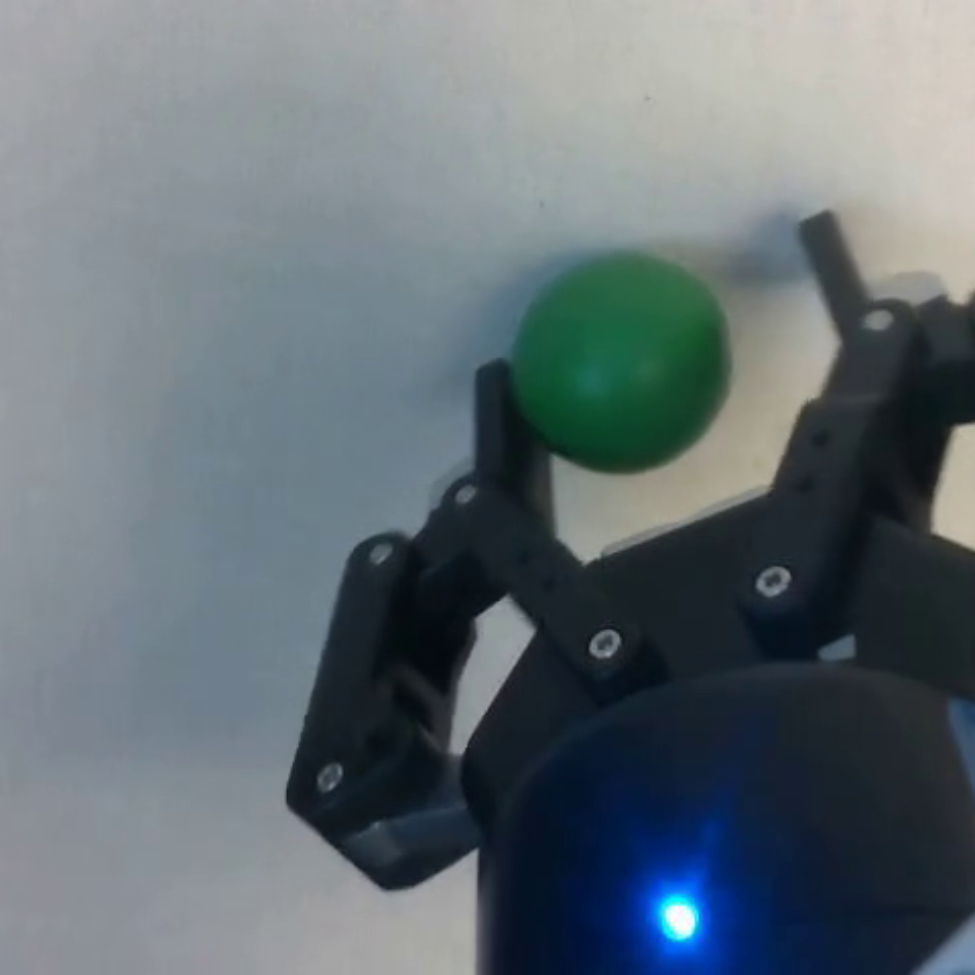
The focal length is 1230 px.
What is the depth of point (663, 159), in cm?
24.0
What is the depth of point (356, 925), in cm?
42.0
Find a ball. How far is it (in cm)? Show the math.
Location: (620, 364)
Endpoints: (561, 454), (684, 269)
Span in the image = √((684 - 561)² + (454 - 269)²) = 222 px
Real span ≈ 4.2 cm
Depth = focal length · real span / span in the image = 1230 · 4.2 / 222 = 23.3 cm
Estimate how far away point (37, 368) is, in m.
0.279
